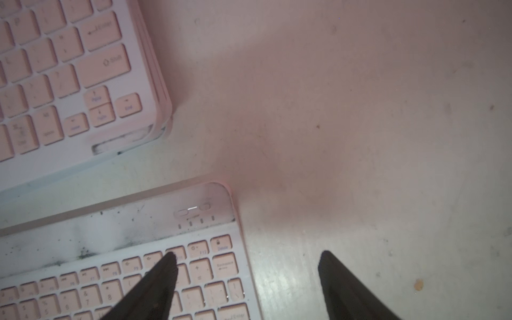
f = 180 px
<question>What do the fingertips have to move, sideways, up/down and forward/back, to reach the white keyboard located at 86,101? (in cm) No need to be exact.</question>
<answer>Head 9 cm left, 7 cm up and 4 cm forward.</answer>
